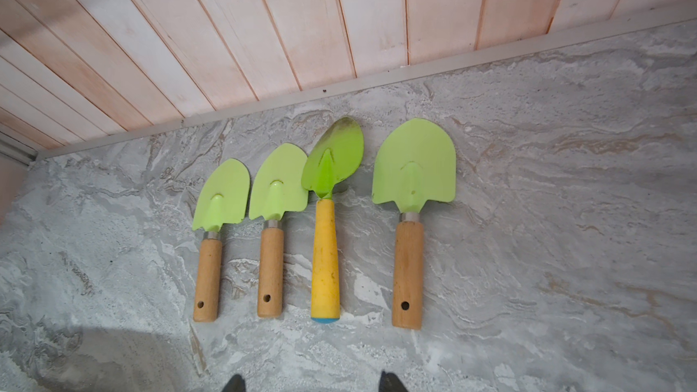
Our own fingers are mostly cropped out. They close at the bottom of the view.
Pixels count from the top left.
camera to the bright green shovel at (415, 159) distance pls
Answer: ~25.5 centimeters.
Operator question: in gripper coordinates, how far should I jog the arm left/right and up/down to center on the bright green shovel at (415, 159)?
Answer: Right 9.0 centimeters and up 3.1 centimeters.
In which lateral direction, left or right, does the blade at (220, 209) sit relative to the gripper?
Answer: Left.
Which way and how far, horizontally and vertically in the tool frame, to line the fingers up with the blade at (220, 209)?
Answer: Left 11.0 centimeters and down 2.9 centimeters.
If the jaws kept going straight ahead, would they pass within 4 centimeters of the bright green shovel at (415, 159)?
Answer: Nope.
